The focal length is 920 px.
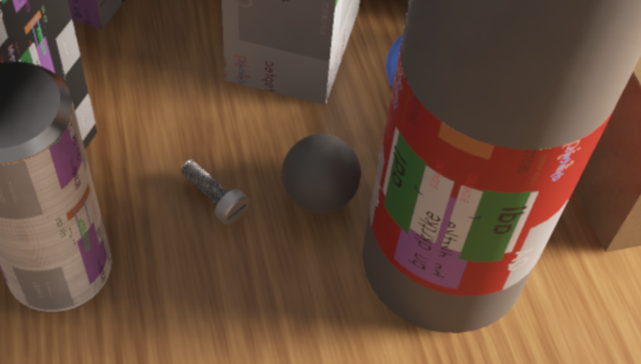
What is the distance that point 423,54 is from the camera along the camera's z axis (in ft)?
1.099

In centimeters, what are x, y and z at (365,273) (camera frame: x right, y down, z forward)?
(2.4, 4.8, 48.4)

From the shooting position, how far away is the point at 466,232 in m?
0.390

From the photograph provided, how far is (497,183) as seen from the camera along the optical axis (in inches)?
14.15

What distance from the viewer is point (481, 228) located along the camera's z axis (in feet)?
1.267

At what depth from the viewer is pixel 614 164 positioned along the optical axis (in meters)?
0.475

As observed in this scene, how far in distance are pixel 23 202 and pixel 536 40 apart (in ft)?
0.706

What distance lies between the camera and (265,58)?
0.529m

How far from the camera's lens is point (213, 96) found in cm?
54.8

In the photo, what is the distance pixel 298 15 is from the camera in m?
0.495

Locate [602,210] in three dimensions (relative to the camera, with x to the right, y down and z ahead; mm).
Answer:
(152, 16, 495)

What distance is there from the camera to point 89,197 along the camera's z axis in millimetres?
412

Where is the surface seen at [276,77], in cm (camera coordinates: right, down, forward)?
(-2.6, -6.2, 54.0)
